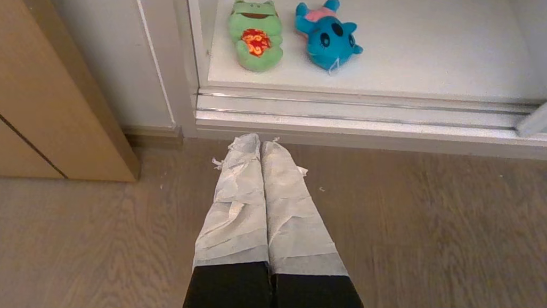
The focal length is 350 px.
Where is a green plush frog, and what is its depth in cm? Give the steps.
Position in the image: (255, 27)
Edges: (254, 2), (256, 71)
Span in the image = sqrt((256 - 254)^2 + (71 - 2)^2) = 69 px
Physical span: about 15.9 cm
Distance = focal length * physical span / span in the image = 350 * 15.9 / 69 = 80.7 cm
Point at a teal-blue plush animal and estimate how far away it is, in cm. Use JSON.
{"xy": [331, 42], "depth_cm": 73.3}
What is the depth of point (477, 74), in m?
0.80
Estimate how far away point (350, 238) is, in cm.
70.9
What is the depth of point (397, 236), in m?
0.71
